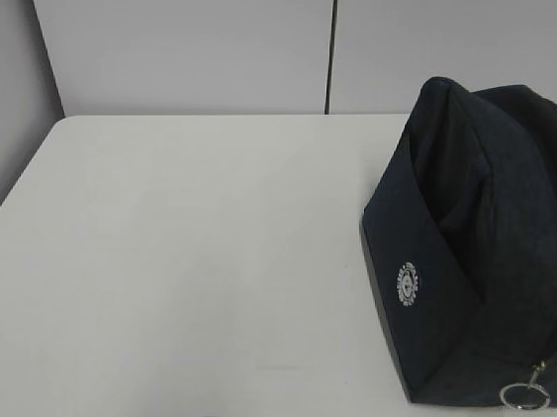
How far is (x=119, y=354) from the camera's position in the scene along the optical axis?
16.03 inches

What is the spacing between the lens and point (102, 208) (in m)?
0.53

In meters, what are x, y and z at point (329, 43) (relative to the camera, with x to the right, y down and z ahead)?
(0.067, -0.215, 0.632)

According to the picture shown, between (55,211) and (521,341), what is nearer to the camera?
(521,341)

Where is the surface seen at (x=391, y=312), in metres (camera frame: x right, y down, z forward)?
(0.096, 0.089, 0.417)

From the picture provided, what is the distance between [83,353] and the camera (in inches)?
16.03

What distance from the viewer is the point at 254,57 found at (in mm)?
644

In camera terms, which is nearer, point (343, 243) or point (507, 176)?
point (507, 176)

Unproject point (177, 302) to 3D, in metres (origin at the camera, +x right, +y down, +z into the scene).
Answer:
(-0.092, 0.086, 0.444)

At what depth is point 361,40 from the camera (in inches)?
24.82

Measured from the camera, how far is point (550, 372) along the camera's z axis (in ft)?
1.11

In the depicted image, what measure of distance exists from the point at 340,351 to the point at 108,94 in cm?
49.1

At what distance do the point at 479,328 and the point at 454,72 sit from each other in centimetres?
44.7

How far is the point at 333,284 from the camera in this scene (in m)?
0.46

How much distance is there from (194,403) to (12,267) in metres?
0.23

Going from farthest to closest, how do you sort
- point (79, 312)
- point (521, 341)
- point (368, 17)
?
point (368, 17) > point (79, 312) > point (521, 341)

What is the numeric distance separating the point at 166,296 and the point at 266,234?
4.65 inches

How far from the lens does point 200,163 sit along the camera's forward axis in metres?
0.59

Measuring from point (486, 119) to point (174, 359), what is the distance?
0.30 m

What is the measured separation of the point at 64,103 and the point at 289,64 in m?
0.33

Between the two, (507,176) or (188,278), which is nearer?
(507,176)

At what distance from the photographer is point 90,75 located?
2.190ft

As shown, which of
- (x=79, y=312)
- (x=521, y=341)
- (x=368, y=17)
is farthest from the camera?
(x=368, y=17)
